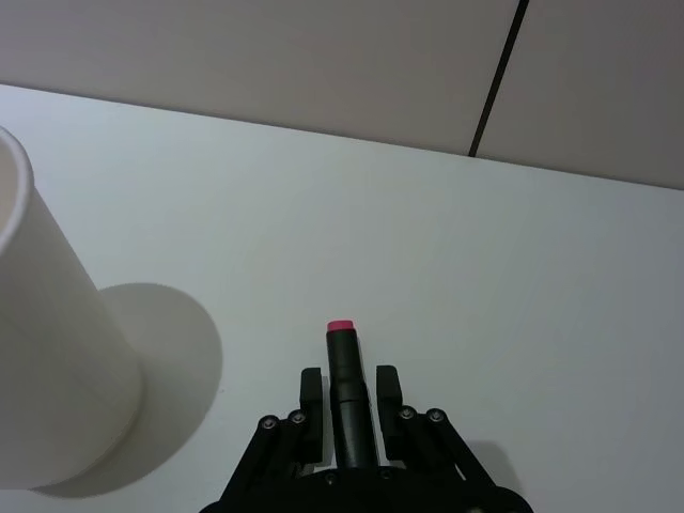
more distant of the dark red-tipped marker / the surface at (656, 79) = surface at (656, 79)
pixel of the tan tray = Not in this picture
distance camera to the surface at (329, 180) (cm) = 25.6
